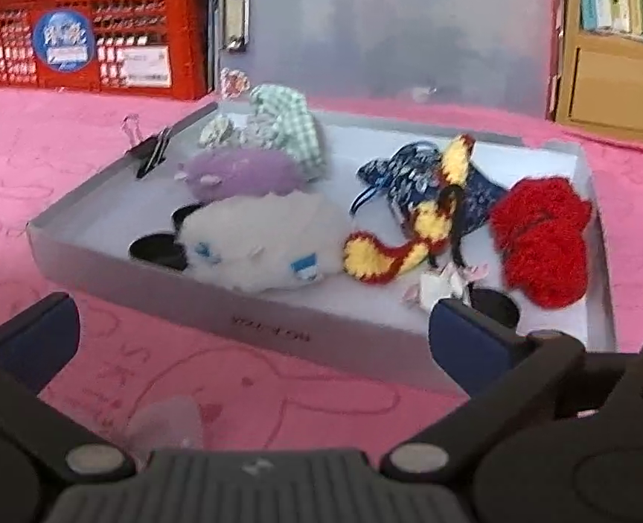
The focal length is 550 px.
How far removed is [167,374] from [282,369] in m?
0.051

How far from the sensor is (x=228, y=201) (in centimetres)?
28.8

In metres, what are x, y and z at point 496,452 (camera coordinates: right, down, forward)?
(0.021, 0.024, 0.062)

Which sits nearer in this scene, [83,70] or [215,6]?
[215,6]

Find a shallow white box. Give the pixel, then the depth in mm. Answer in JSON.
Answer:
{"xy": [266, 325], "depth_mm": 242}

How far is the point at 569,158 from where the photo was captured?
0.374 meters

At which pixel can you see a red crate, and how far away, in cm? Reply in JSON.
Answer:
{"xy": [87, 34], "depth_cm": 56.0}

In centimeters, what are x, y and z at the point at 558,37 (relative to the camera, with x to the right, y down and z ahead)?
(21.8, -19.0, 43.6)

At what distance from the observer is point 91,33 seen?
21.95 inches

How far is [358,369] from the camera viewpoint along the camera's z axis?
237 mm

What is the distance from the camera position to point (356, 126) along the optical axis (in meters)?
0.420

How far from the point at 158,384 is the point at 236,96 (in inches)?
14.28

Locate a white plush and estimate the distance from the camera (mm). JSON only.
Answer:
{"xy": [257, 246], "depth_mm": 263}

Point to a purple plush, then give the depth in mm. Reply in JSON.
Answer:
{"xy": [240, 173], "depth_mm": 312}

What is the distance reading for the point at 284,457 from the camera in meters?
0.062

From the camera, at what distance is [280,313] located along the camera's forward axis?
0.234 meters

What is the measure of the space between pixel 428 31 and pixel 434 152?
0.171m

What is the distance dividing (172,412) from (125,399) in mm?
35

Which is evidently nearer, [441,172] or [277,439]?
[277,439]

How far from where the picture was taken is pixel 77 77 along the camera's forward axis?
59.3cm

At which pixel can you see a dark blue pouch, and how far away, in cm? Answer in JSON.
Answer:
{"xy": [404, 169], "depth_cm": 34.1}

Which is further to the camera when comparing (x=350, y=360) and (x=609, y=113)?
(x=609, y=113)
